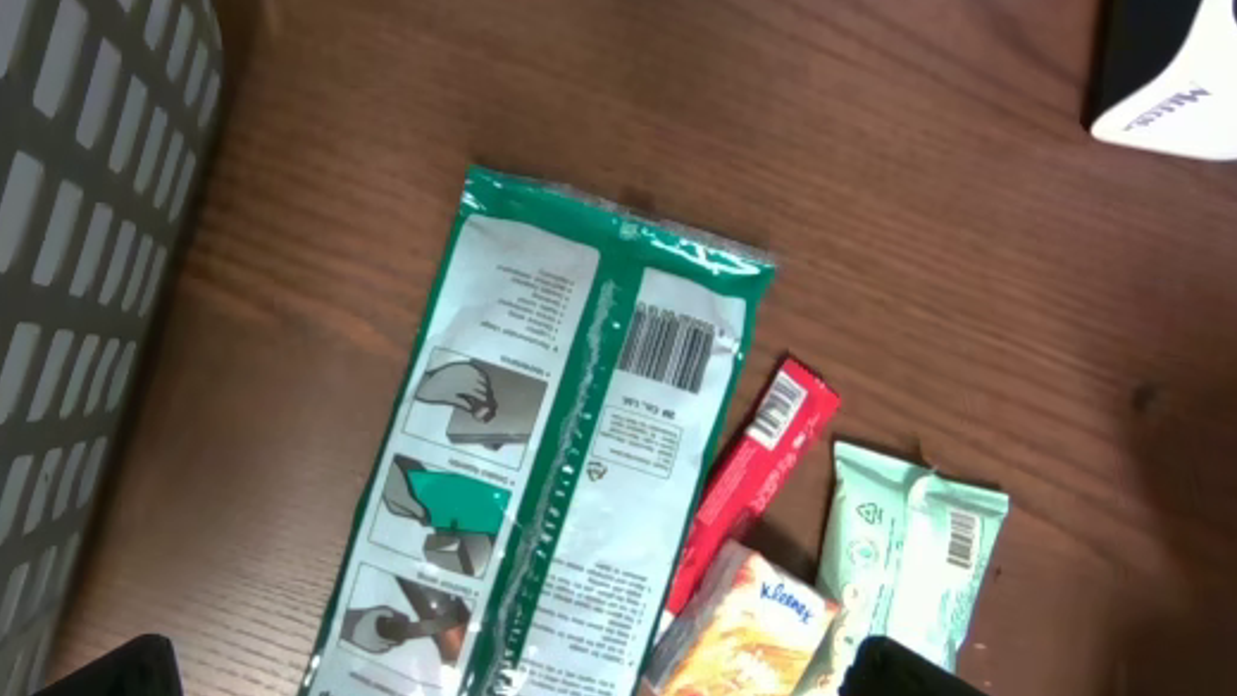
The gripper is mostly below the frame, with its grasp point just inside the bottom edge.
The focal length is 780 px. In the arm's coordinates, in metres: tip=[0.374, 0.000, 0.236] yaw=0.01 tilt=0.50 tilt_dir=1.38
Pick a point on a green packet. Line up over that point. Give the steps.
Green packet: pixel (585, 334)
Spot straight below the gripper: (446, 503)
Gap right in the image ≈ 0.057 m
Gap up in the image ≈ 0.070 m
Image right, in the arm's axes = (cos(yaw), sin(yaw)) = (cos(0.01), sin(0.01)) = (1.000, 0.010)
Image up, in the arm's axes = (-sin(yaw), cos(yaw)) = (-0.010, 1.000)
Move = gap right · image right + gap up · image up = 0.057 · (1.000, 0.010) + 0.070 · (-0.010, 1.000) = (0.056, 0.071) m
Target = tip + move = (0.374, 0.000) + (0.056, 0.071) = (0.430, 0.071) m
Distance to move = √(0.056² + 0.071²) = 0.090 m
Lined up before the move (within 0.02 m)? 0.090 ≥ 0.02, so no
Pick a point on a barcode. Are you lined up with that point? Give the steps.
Barcode: pixel (670, 339)
Spot straight below the gripper: (446, 503)
Gap right in the image ≈ 0.094 m
Gap up in the image ≈ 0.069 m
Image right, in the arm's axes = (cos(yaw), sin(yaw)) = (cos(0.01), sin(0.01)) = (1.000, 0.010)
Image up, in the arm's axes = (-sin(yaw), cos(yaw)) = (-0.010, 1.000)
Move = gap right · image right + gap up · image up = 0.094 · (1.000, 0.010) + 0.069 · (-0.010, 1.000) = (0.093, 0.070) m
Target = tip + move = (0.374, 0.000) + (0.093, 0.070) = (0.467, 0.070) m
Distance to move = √(0.093² + 0.070²) = 0.116 m
Lined up (within 0.02 m)? 0.116 ≥ 0.02, so no
